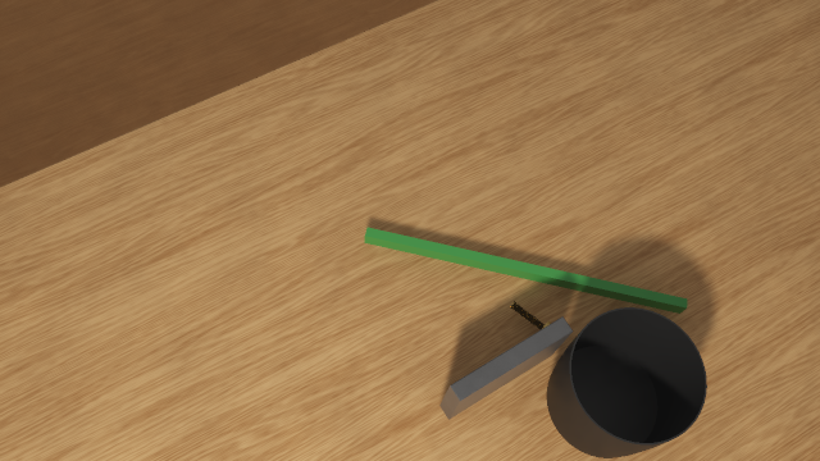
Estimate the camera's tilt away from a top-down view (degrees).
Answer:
23°.
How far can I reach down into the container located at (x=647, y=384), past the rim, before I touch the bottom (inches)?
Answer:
3.8 in.
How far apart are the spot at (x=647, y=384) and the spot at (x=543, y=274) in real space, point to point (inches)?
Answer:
5.2 in.
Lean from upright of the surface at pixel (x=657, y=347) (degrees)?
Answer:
2°.
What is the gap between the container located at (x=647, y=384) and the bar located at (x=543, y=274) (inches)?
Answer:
1.8 in.
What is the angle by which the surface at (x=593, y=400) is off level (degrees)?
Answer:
0°.
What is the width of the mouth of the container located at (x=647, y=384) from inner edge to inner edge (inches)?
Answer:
4.1 in.
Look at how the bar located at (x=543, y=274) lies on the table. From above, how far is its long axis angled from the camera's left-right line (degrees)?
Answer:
12°.
